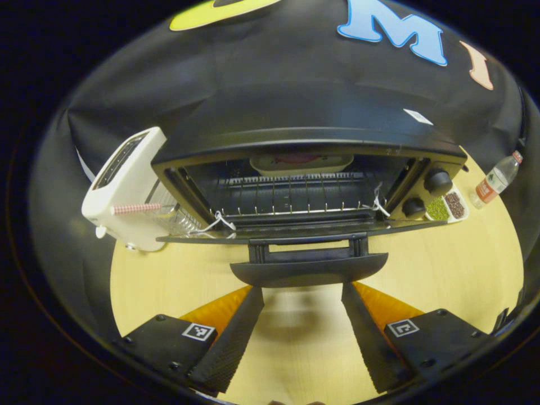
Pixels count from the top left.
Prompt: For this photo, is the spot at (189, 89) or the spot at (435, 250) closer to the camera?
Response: spot at (435, 250)

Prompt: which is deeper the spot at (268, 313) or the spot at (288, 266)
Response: spot at (268, 313)

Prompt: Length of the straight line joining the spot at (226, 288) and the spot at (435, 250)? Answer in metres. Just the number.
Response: 0.366

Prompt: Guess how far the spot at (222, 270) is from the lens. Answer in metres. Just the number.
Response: 0.259

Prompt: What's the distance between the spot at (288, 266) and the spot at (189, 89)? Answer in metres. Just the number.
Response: 0.509

